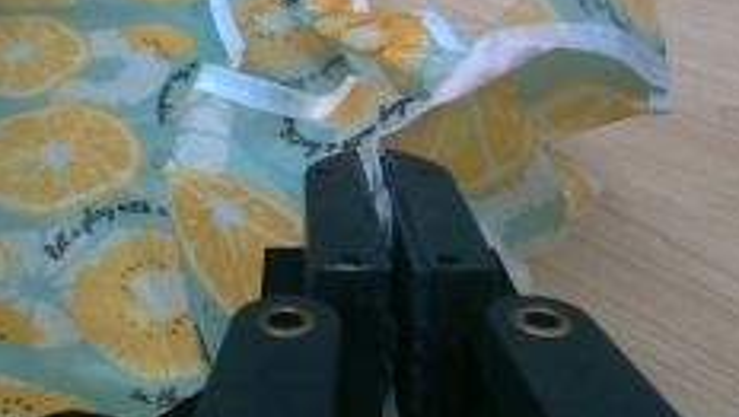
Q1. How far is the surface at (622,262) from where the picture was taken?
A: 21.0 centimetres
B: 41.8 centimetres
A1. A

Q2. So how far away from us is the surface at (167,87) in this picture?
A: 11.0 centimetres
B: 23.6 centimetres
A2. B

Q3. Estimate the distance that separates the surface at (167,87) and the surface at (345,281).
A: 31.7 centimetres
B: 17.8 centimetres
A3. B

